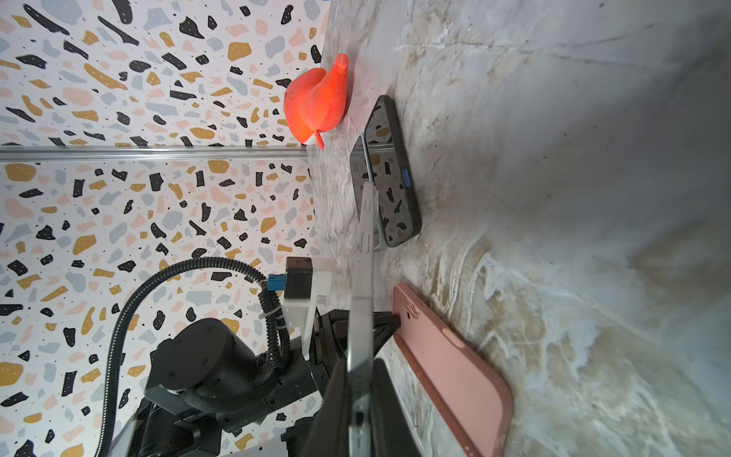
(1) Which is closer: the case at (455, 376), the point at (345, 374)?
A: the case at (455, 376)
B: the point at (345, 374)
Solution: B
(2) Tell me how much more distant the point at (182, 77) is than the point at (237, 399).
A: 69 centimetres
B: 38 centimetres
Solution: B
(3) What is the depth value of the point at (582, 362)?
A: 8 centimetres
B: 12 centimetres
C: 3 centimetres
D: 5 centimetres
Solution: B
